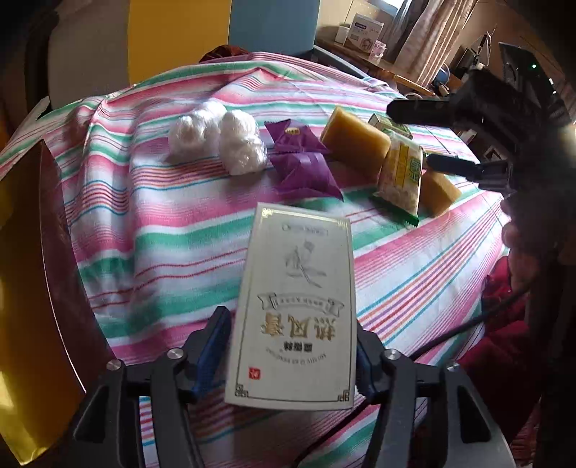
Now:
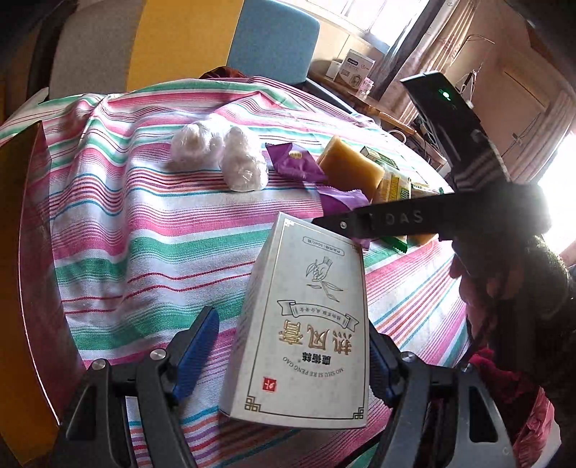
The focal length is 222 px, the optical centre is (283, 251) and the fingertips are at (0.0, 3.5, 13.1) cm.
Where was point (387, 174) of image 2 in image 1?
[395, 144]
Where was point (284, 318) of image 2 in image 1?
[265, 311]
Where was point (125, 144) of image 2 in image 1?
[128, 142]
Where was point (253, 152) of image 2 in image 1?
[247, 136]
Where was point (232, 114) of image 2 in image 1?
[231, 95]
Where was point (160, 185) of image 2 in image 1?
[162, 180]
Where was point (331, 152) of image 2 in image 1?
[334, 124]
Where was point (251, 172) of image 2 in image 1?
[247, 155]
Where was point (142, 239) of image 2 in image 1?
[148, 235]
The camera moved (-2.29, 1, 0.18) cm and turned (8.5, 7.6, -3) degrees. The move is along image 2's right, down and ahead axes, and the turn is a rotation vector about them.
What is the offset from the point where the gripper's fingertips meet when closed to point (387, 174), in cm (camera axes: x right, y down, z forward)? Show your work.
Same point in image 1: (395, 144)
Lens distortion: too large to triangulate
Estimated depth ≈ 23.5 cm
Right of the camera ≈ 12.6 cm
Down from the camera ≈ -9.3 cm
From the fingertips = (right, down, depth) − fingertips = (12.6, -9.3, 23.5) − (0.0, 3.5, 13.1) = (12.6, -12.8, 10.4) cm
Would closing now pinch that exact spot? no
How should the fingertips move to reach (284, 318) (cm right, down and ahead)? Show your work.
Same point in image 1: (265, 311)
Lens distortion: small
Without the rotation = (265, 311) rotated by (-8.5, -7.6, 3) degrees = (229, 348)
Disparity in x = 229 − 284 = -55 px
Pixels from centre = 229 − 283 = -54 px
Depth = (focal length × move right − pixels from centre × move ahead) / disparity = (222 × (-2.29) − (-54) × 0.18) / (-55) = (-508.38 − (-9.72)) / (-55) = -498.66 / (-55) = 9.1 cm
Right of the camera = (x − centre x) × depth / focal length = (284 − 283) × 9.1 / 222 = 0.0 cm
Down from the camera = (y − centre y) × depth / focal length = (318 − 251) × 9.1 / 222 = 2.7 cm
From the fingertips = (right, down, depth) − fingertips = (0.0, 2.7, 9.1) − (0.0, 3.5, 13.1) = (0.0, -0.8, -4.0) cm
Would closing now pinch that exact spot? maybe
